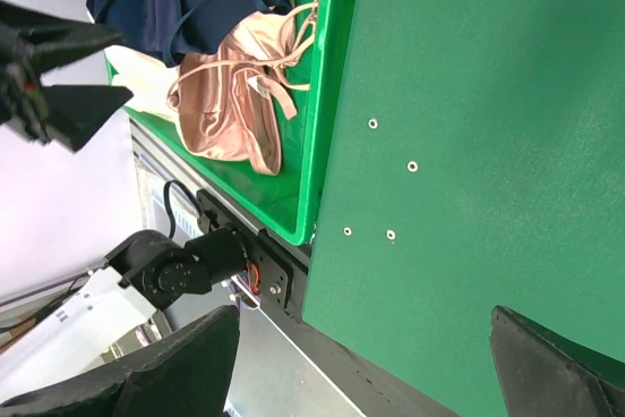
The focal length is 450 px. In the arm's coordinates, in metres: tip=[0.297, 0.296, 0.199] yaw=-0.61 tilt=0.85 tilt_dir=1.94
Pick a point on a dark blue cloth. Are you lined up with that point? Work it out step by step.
Dark blue cloth: pixel (170, 18)
Where the gripper would land if it went straight down: (533, 212)
Error right in the picture ≈ -0.327 m
Error up in the picture ≈ 0.105 m
Picture right, in the arm's axes = (cos(yaw), sin(yaw)) = (cos(-0.61), sin(-0.61)) = (0.820, -0.573)
Picture up, in the arm's axes = (-sin(yaw), cos(yaw)) = (0.573, 0.820)
Move = error right * picture right + error up * picture up = -0.327 * (0.820, -0.573) + 0.105 * (0.573, 0.820) = (-0.208, 0.273) m
Target = tip + move = (0.297, 0.296) + (-0.208, 0.273) = (0.089, 0.569) m
Length of the move = sqrt((-0.208)^2 + 0.273^2) = 0.343 m
Lined up (within 0.02 m)? 0.343 >= 0.02, so no
